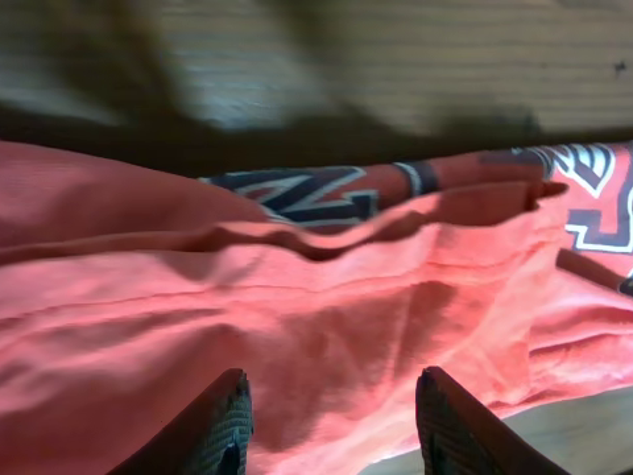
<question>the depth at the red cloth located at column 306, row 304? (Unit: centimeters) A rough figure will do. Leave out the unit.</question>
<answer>13</answer>
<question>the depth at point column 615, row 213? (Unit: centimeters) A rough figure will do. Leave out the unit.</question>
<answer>17</answer>
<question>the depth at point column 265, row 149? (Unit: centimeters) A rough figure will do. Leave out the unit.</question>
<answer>12</answer>
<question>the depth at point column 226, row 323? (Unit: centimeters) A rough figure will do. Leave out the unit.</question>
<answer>13</answer>
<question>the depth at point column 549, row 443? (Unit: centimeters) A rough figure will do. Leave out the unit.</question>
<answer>30</answer>
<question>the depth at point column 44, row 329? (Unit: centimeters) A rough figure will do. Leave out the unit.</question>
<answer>11</answer>
